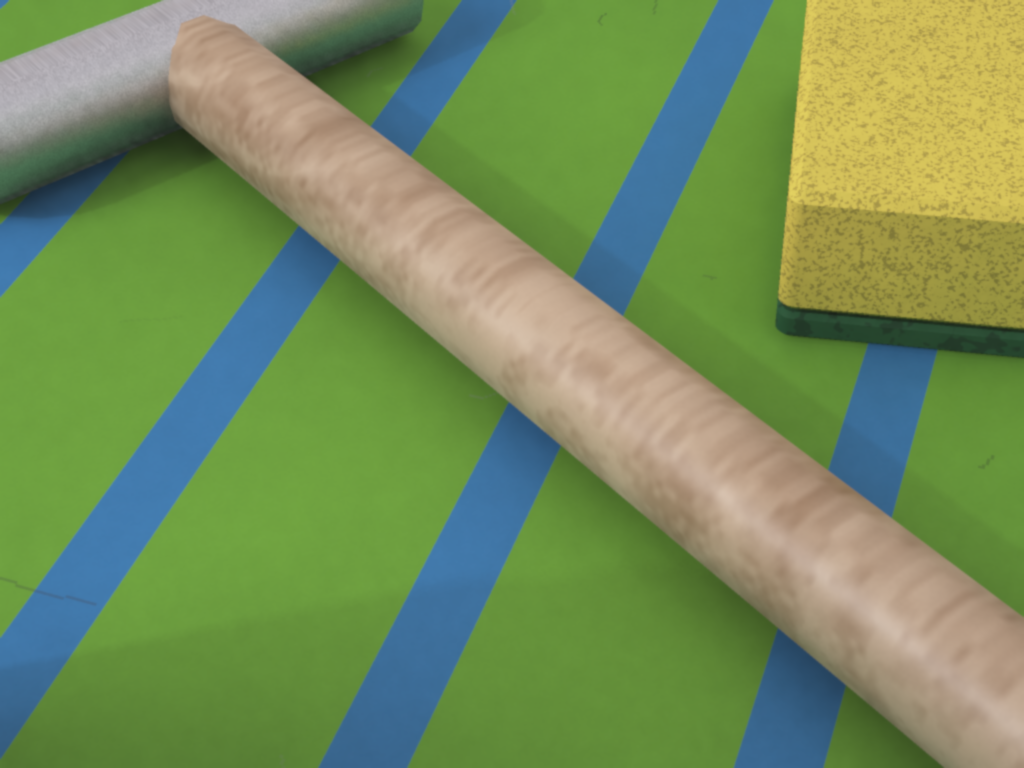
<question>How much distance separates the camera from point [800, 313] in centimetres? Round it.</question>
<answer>34cm</answer>
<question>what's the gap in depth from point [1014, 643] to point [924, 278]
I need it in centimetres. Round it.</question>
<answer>7cm</answer>
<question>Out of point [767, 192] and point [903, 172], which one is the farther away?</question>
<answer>Point [767, 192]</answer>
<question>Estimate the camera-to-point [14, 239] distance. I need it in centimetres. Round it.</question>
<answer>37cm</answer>
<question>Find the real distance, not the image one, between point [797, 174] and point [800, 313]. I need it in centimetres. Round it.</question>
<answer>3cm</answer>
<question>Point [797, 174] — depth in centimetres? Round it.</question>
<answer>33cm</answer>
